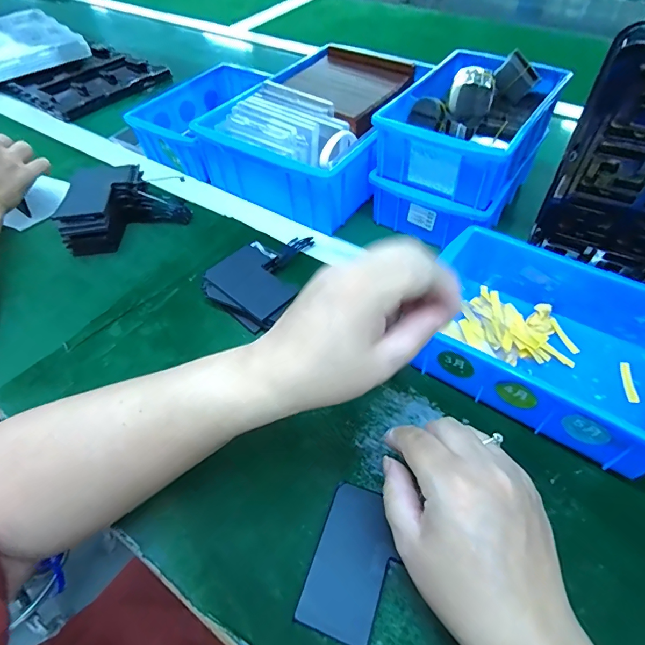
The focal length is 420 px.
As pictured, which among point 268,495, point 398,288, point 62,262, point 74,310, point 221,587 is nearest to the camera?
point 398,288

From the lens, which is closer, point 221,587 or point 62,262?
point 221,587

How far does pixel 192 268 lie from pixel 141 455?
0.25 metres

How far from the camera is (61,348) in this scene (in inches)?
15.12

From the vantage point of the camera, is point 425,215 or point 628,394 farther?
point 425,215

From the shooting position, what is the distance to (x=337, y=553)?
0.892 feet

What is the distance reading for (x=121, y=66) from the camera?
31.88 inches

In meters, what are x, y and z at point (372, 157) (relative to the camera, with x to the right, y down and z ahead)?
(0.053, -0.173, 0.440)

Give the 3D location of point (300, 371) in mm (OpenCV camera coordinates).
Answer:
(-11, 25, 210)

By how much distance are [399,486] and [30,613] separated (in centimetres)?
95.7

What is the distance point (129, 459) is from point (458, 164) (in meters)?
0.35

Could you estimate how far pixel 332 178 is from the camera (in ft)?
1.35

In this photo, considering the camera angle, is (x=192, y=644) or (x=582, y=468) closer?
(x=582, y=468)

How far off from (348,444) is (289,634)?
0.12 m

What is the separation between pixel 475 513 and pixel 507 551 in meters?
0.02

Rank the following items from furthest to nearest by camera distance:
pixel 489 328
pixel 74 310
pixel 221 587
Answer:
pixel 74 310
pixel 489 328
pixel 221 587

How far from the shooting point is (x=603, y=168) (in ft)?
0.97

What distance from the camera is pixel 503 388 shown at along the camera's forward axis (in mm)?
304

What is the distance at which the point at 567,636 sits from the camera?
0.18 m

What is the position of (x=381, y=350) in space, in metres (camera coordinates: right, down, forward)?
(0.030, 0.014, 0.213)

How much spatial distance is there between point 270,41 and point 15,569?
41.56 inches

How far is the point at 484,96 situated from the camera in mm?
407

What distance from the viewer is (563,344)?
14.15 inches
